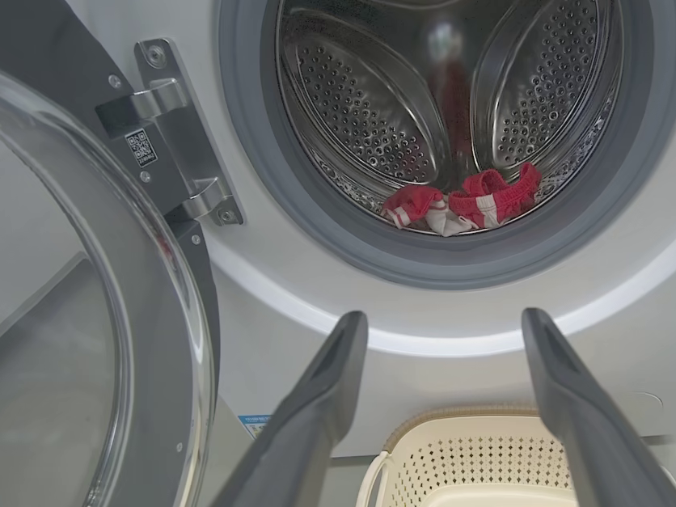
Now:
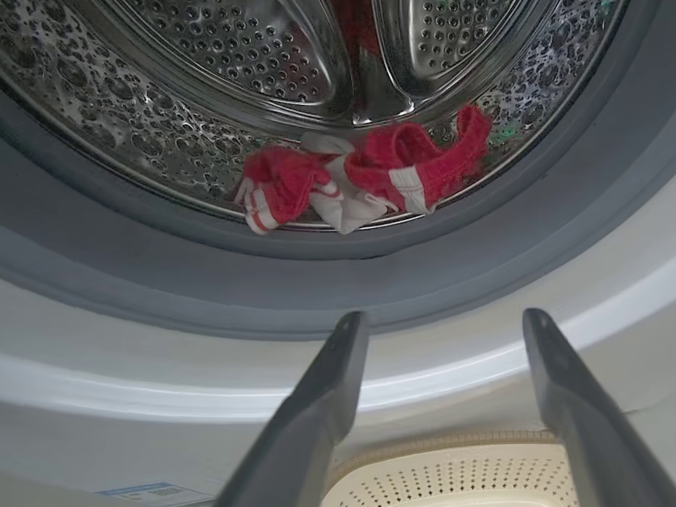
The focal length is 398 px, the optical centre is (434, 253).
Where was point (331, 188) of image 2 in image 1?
[442, 203]
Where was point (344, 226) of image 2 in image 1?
[445, 232]
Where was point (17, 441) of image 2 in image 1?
[232, 335]
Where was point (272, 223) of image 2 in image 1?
[407, 220]
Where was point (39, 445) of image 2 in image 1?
[240, 344]
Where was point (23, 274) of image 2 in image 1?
[298, 210]
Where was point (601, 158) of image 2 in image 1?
[596, 179]
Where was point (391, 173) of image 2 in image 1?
[477, 199]
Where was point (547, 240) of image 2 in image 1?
[567, 228]
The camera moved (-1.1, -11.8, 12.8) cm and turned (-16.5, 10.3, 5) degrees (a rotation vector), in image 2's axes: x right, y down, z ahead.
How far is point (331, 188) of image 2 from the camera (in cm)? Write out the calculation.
In image 1: (442, 203)
Lens distortion: small
Without the rotation = (442, 203) rotated by (16.5, -10.3, -5) degrees = (357, 80)
Shift in y = 80 - 188 = -108 px
Pixels from centre = 80 - 253 = -173 px
Depth = (focal length * move down - pixels from centre * move ahead) / shift = (398 * (-11.8) - (-173) * 12.8) / (-108) = (-4696.4 - (-2214.4)) / (-108) = -2482 / (-108) = 23.0 cm
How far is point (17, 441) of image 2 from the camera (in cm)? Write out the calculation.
In image 1: (232, 335)
Lens distortion: too large to triangulate
Depth by eye ~ 22.0 cm
